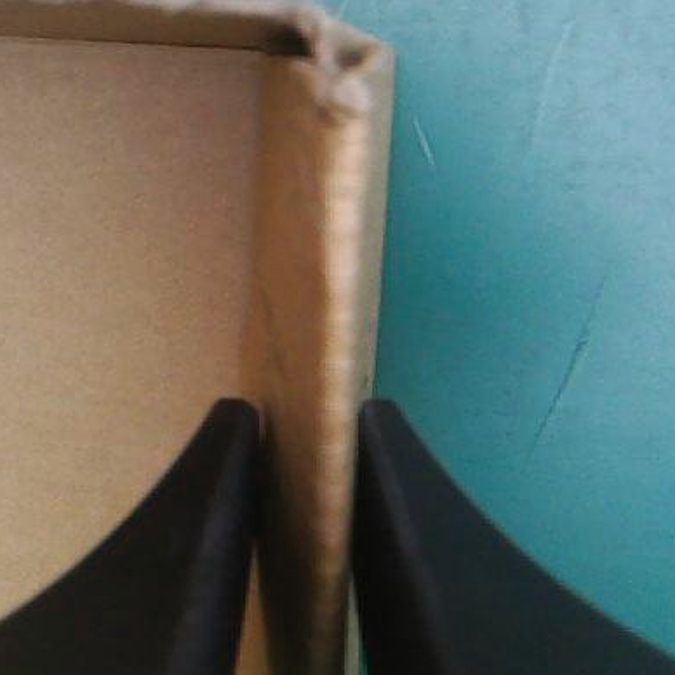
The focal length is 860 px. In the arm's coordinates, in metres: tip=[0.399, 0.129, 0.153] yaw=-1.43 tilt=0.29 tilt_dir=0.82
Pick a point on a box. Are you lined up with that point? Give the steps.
Box: pixel (56, 214)
Spot straight below the gripper: (355, 346)
Gap right in the image ≈ -0.067 m
Gap up in the image ≈ 0.026 m
Image right, in the arm's axes = (cos(yaw), sin(yaw)) = (cos(-1.43), sin(-1.43)) = (0.140, -0.990)
Image up, in the arm's axes = (-sin(yaw), cos(yaw)) = (0.990, 0.140)
Move = gap right × image right + gap up × image up = -0.067 × (0.140, -0.990) + 0.026 × (0.990, 0.140) = (0.016, 0.070) m
Target = tip + move = (0.399, 0.129) + (0.016, 0.070) = (0.415, 0.199) m
Distance to move = √(0.016² + 0.070²) = 0.072 m
Lined up (within 0.02 m)? 0.072 ≥ 0.02, so no
